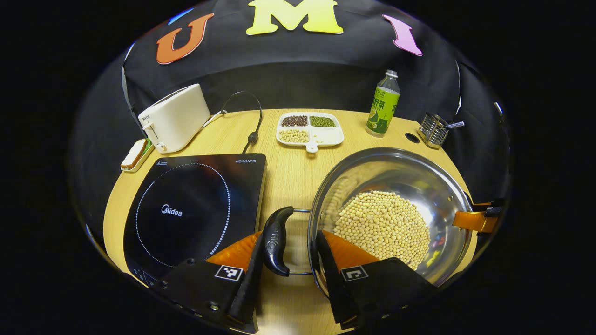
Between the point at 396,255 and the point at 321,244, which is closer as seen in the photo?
the point at 321,244

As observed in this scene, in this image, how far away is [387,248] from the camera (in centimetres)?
14.2

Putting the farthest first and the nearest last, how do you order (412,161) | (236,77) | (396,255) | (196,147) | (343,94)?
(343,94), (236,77), (196,147), (412,161), (396,255)

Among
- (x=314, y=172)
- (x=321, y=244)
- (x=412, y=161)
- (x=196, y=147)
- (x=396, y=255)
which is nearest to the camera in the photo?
(x=321, y=244)

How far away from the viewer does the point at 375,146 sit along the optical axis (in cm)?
30.5

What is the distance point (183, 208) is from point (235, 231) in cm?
9.1

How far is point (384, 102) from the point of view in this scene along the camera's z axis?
253mm

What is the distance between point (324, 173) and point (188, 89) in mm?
442

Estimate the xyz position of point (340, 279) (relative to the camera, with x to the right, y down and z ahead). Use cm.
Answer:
(2.5, 7.1, 6.0)

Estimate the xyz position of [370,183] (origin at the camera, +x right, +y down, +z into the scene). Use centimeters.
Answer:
(11.3, 2.4, 20.6)

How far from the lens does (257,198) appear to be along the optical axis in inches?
7.04

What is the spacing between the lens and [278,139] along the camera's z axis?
308 mm

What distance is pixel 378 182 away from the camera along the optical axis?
206 mm

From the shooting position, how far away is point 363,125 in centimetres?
36.8

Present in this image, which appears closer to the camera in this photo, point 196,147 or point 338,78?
point 196,147

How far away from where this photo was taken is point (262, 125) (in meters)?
0.38

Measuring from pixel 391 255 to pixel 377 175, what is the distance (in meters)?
0.14

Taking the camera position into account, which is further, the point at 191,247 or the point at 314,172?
the point at 314,172

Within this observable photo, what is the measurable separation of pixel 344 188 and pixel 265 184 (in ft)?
0.42

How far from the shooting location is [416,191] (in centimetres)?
19.1

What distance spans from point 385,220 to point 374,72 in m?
0.55

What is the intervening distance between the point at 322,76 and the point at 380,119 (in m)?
0.28

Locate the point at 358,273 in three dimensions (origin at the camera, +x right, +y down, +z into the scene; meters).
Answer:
(0.036, 0.068, 0.060)
